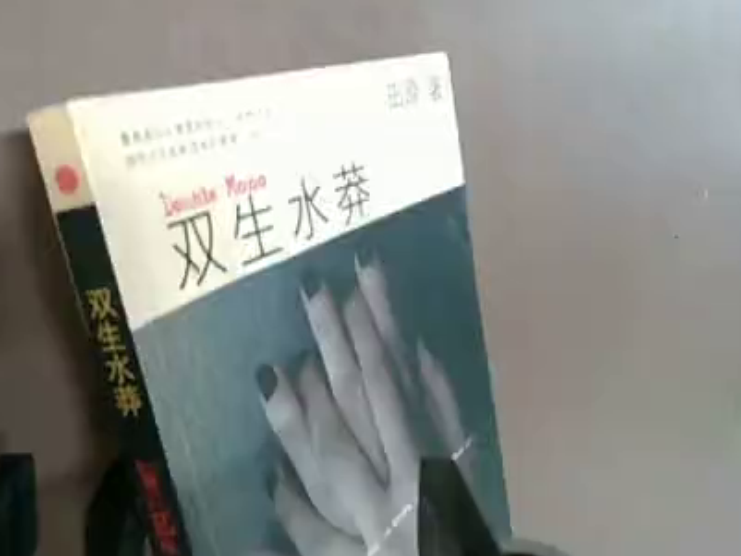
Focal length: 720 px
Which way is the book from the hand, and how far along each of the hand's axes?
Right: 0.2in, then up: 1.9in, then forward: 1.6in
